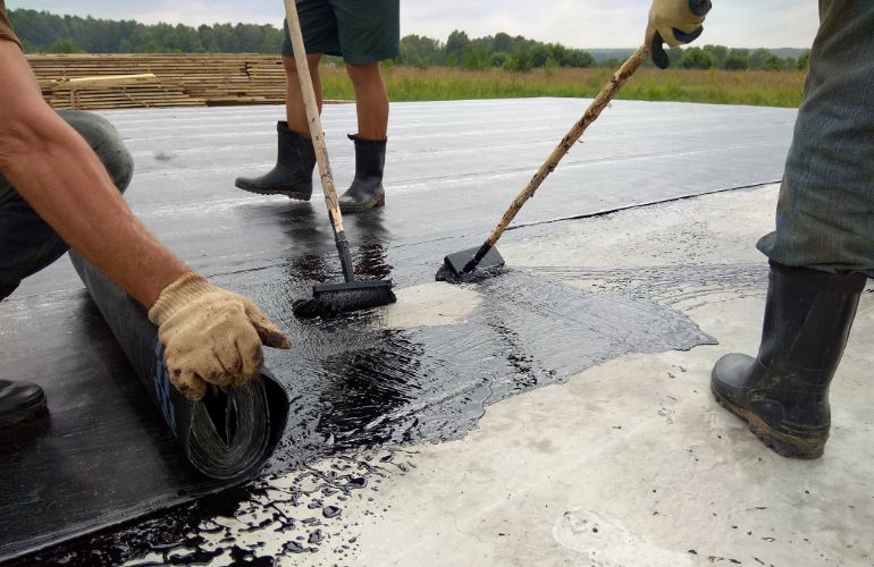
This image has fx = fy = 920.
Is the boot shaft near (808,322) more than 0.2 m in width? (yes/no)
No.
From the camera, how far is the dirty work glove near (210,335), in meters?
I'd estimate 1.41 m.
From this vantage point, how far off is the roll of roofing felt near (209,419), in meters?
1.51 m.
